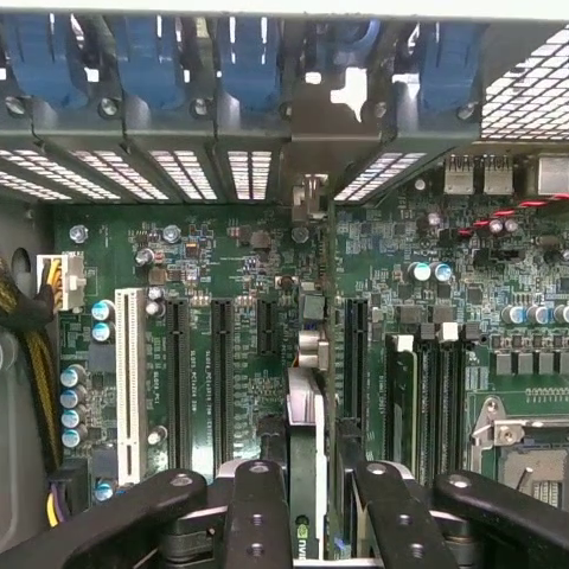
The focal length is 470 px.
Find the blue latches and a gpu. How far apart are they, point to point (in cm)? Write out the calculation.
Blue latches: pixel (248, 55), depth ~ 8.9 cm
Gpu: pixel (306, 416), depth ~ 13.6 cm
Gap across the image ~ 8.3 cm
Depth gap = 13.6 - 8.9 = 4.7 cm
Total distance = sqrt(gap across the image**2 + depth gap**2) = sqrt(8.3**2 + 4.7**2) = 9.5 cm
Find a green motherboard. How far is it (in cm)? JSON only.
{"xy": [211, 256], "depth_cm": 21.3}
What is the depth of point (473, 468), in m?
0.22
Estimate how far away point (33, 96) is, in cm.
10.1
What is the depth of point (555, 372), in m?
0.22
